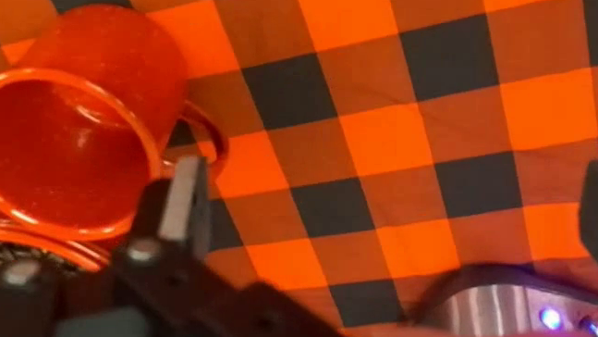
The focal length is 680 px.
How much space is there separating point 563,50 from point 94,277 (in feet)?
0.866

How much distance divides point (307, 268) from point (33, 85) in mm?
192

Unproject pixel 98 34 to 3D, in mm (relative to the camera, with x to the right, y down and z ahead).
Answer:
(-92, -61, 302)

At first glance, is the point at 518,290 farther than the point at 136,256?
Yes

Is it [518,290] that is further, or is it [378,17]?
[518,290]

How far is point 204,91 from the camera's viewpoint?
1.158 ft

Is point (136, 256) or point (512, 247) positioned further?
point (512, 247)

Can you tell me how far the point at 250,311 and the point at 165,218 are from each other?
40 millimetres

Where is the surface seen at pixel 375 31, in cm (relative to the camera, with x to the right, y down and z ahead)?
(3.6, -6.6, 32.2)

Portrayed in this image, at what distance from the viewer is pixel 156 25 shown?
1.091 ft

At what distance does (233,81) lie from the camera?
348mm

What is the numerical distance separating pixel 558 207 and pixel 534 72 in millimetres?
84

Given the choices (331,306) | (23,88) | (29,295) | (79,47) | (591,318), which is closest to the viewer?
(29,295)

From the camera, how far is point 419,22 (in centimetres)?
31.7

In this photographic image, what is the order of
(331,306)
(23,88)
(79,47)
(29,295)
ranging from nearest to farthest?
(29,295) < (79,47) < (23,88) < (331,306)

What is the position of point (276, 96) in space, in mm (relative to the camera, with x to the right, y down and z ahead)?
(-12, -37, 350)

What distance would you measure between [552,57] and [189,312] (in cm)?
26.7

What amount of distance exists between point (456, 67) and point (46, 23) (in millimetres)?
209

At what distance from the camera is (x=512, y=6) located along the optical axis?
0.308m

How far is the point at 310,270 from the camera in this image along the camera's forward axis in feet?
1.380

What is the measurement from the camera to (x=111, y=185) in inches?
13.41

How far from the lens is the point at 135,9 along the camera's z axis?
330mm

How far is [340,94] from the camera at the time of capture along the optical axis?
34.5 centimetres
